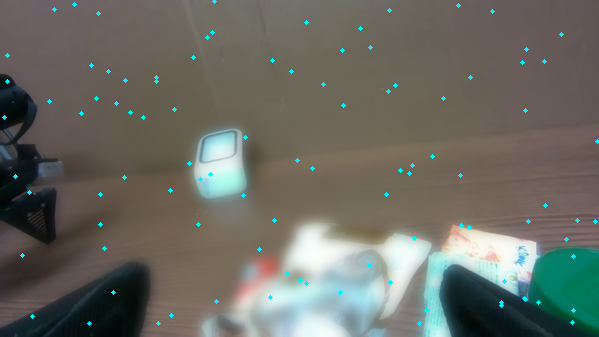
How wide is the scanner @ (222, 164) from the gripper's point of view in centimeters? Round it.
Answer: 9 centimeters.
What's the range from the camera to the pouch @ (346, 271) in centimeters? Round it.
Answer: 30 centimeters.
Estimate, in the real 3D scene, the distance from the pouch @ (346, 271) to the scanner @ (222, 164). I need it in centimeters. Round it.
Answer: 31 centimeters.
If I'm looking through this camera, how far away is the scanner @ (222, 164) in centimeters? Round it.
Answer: 53 centimeters.
